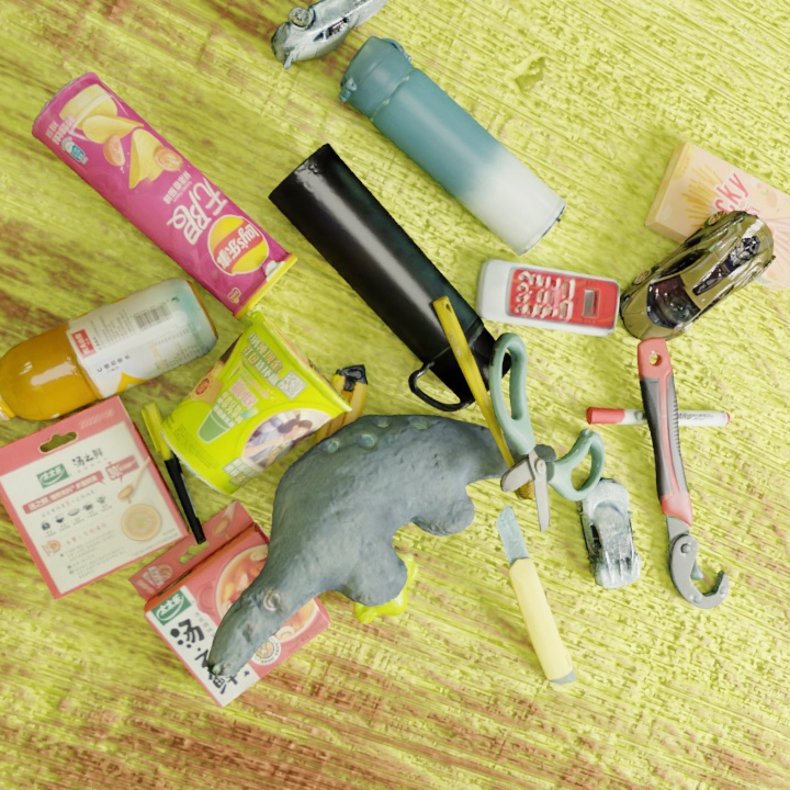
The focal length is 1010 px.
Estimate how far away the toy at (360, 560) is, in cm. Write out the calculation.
Opposite edges: (214, 677), (470, 422)
True size parallel to the image plane ~ 29.7 cm
Apparent size = sqrt((470 - 214)**2 + (677 - 422)**2) = 361 px
Depth = focal length * true size / apparent size = 1010 * 29.7 / 361 = 83.1 cm
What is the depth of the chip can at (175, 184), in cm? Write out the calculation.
Opposite edges: (53, 96), (265, 289)
True size parallel to the image plane ~ 22.8 cm
Apparent size = sqrt((265 - 53)**2 + (289 - 96)**2) = 287 px
Depth = focal length * true size / apparent size = 1010 * 22.8 / 287 = 80.2 cm
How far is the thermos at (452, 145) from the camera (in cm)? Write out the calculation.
Opposite edges: (353, 57), (550, 229)
True size parallel to the image plane ~ 22.5 cm
Apparent size = sqrt((550 - 353)**2 + (229 - 57)**2) = 262 px
Depth = focal length * true size / apparent size = 1010 * 22.5 / 262 = 86.7 cm
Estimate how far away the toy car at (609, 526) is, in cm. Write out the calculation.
Opposite edges: (601, 478), (622, 587)
True size parallel to the image plane ~ 10.3 cm
Apparent size = sqrt((622 - 601)**2 + (587 - 478)**2) = 111 px
Depth = focal length * true size / apparent size = 1010 * 10.3 / 111 = 93.7 cm
